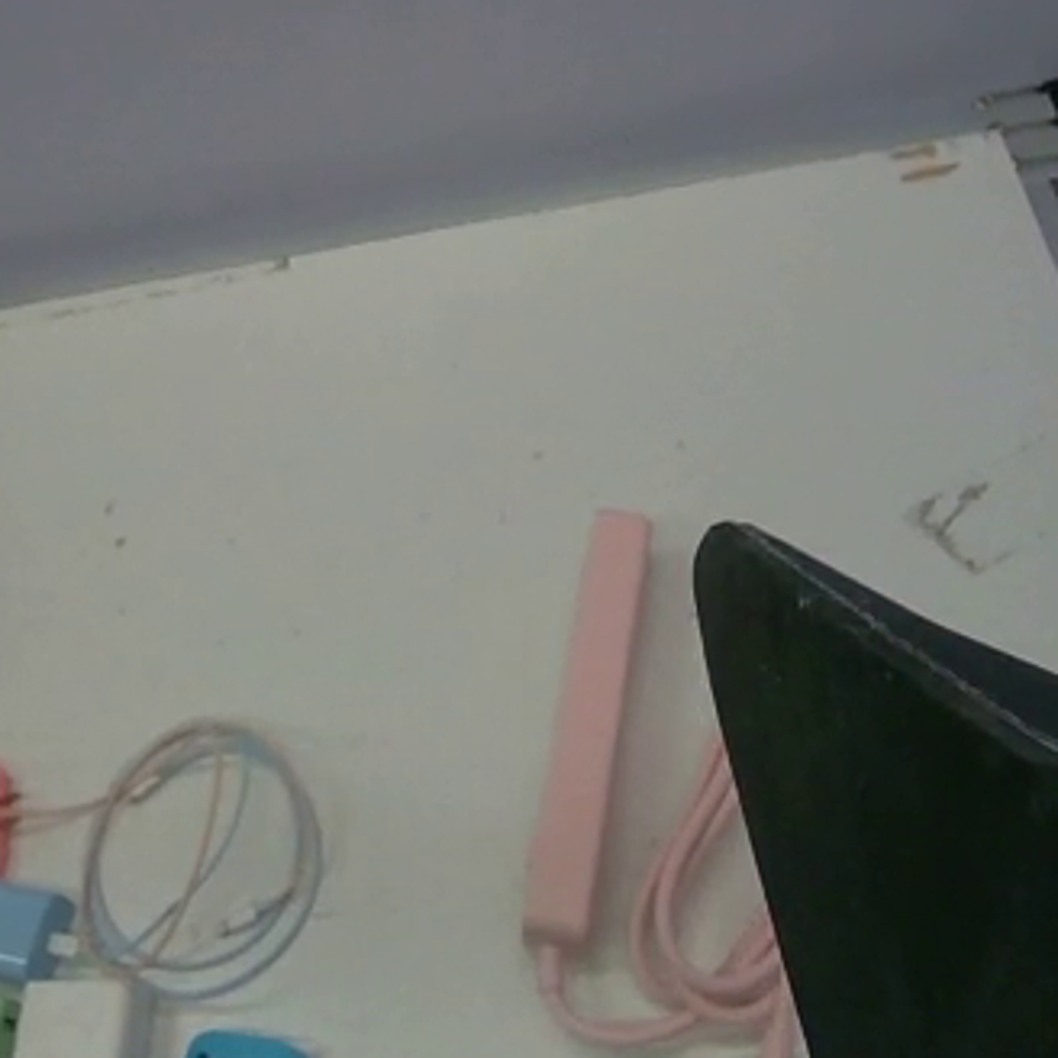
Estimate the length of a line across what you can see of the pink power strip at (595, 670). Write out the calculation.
True size ~ 19.8 cm
Endpoints: (552, 944), (620, 514)
Size in pixels = sqrt((620 - 552)**2 + (944 - 514)**2) = 435 px
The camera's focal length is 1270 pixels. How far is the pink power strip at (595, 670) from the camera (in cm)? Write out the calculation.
Depth = focal length * true size / size in pixels = 1270 * 19.8 / 435 = 57.8 cm
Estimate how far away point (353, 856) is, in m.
0.595
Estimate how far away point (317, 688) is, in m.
0.652
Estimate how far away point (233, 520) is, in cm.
73.1
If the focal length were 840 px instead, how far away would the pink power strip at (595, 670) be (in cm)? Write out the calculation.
Depth = focal length * true size / size in pixels = 840 * 19.8 / 435 = 38.2 cm
